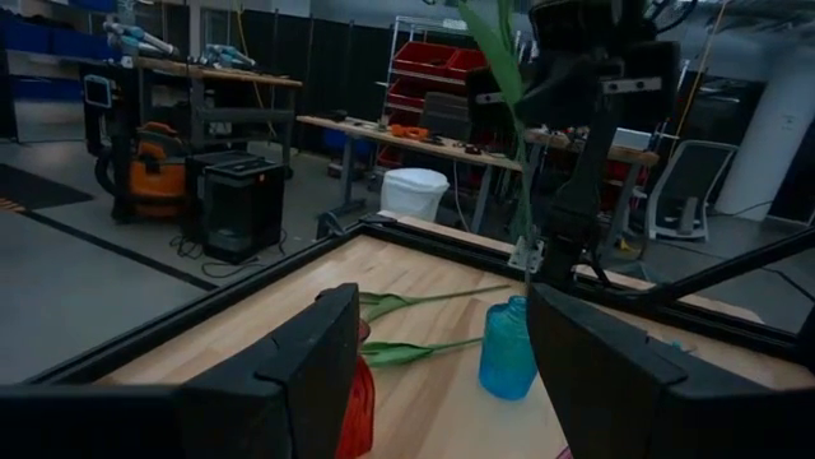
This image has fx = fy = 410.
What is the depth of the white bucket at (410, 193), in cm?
241.4
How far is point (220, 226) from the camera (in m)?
2.401
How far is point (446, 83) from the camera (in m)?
3.660
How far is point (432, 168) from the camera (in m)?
3.321
